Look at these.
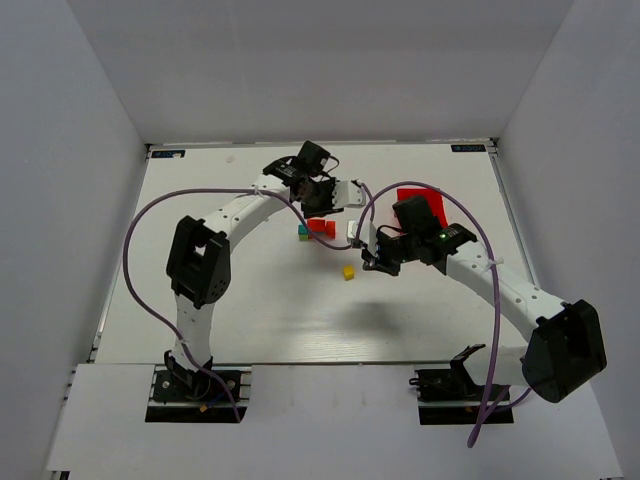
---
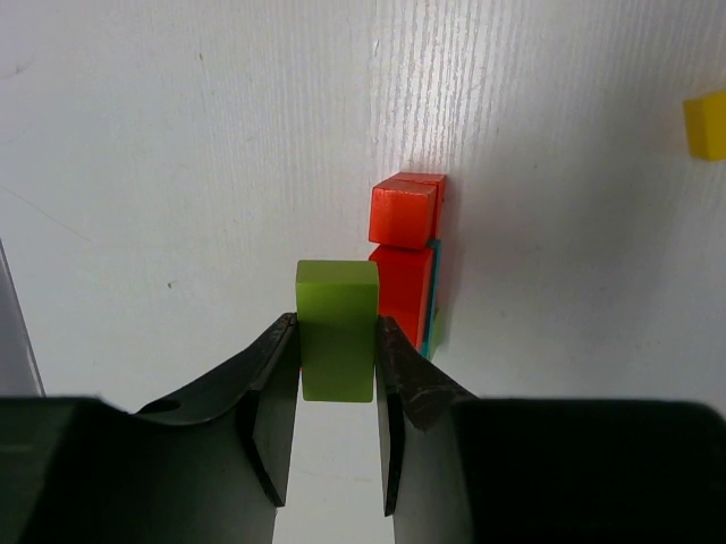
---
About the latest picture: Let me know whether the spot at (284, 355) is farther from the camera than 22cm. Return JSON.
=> {"answer": false}
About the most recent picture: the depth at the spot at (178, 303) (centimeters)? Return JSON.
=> {"answer_cm": 31.9}
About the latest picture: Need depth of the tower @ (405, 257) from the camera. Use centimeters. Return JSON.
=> {"answer_cm": 19.1}
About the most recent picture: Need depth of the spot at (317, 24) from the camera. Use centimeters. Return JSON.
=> {"answer_cm": 22.3}
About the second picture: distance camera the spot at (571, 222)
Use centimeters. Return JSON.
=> {"answer_cm": 21.6}
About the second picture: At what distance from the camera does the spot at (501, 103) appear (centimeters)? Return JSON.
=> {"answer_cm": 20.8}
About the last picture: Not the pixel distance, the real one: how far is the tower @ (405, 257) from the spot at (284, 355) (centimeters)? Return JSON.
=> {"answer_cm": 9.7}
